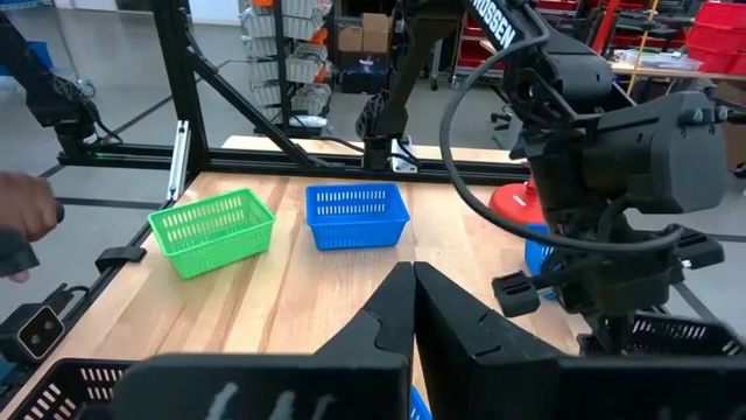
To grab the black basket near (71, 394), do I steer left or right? The answer is left.
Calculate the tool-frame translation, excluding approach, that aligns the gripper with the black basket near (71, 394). Go 0.295m to the left and 0.227m down.
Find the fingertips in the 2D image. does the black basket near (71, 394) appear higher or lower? In the 2D image, the black basket near (71, 394) appears lower than the fingertips.
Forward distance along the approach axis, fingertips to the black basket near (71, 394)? Around 0.170m to go.
